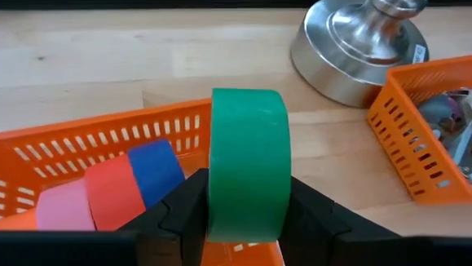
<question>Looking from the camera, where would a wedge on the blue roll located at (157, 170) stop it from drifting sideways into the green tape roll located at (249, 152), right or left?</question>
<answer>Right</answer>
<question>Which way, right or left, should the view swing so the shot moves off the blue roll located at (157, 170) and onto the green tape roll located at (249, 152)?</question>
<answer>Right</answer>
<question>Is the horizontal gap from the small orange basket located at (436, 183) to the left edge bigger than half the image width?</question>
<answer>Yes</answer>
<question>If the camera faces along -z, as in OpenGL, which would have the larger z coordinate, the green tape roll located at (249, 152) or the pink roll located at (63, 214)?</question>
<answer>The green tape roll</answer>
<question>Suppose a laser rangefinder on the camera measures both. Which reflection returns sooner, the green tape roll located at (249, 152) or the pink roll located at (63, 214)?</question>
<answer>The green tape roll</answer>
